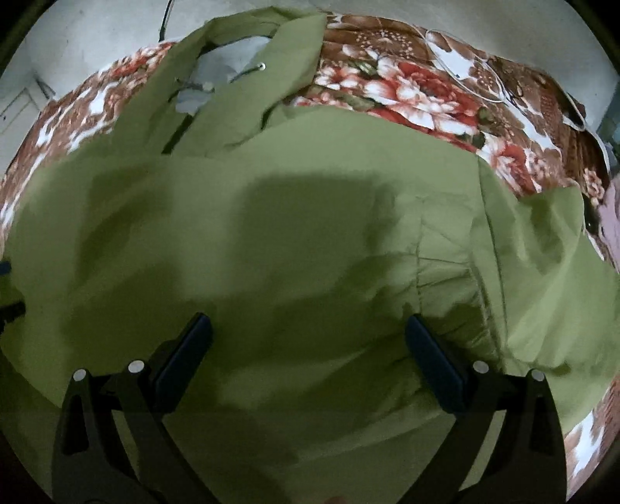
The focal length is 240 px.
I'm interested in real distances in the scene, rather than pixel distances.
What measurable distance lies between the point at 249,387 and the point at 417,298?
0.342 feet

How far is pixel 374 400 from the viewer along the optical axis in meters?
0.10

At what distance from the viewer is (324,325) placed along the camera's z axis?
0.12 metres

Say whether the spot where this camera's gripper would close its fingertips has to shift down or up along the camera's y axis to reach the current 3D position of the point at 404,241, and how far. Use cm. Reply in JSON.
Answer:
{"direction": "up", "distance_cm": 4.3}

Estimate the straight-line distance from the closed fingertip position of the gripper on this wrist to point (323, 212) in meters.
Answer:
0.07

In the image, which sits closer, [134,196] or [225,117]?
[134,196]

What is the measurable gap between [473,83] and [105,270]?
58.9 centimetres

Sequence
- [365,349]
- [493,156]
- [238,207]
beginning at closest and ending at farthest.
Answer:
[365,349]
[238,207]
[493,156]

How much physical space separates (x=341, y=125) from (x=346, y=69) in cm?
19.1

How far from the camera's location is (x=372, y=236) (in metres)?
0.14

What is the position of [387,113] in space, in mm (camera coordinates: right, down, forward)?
(95, -168, 243)

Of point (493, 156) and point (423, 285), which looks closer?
point (423, 285)

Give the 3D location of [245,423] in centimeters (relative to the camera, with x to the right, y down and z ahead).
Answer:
(-3.3, 8.8, 9.7)

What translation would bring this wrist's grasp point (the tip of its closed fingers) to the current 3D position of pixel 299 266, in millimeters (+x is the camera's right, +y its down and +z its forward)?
(-6, -28, 5)

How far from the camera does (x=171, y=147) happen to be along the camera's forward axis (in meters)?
0.20

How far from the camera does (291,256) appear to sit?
0.14 metres

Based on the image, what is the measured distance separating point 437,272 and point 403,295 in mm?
28

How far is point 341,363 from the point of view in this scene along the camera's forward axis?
0.11 m

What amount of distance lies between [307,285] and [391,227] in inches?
2.58

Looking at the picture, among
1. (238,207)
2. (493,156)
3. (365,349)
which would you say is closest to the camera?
(365,349)

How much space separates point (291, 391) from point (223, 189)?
138mm

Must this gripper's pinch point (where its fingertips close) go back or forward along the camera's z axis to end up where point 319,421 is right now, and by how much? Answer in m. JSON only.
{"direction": "back", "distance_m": 0.031}

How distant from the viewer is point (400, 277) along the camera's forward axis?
13.1 cm

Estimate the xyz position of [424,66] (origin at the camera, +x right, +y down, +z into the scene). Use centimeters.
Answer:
(19.4, -31.2, 27.4)

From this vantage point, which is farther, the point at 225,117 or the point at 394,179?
the point at 225,117

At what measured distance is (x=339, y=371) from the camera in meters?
0.11

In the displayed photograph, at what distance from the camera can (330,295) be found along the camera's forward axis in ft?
0.42
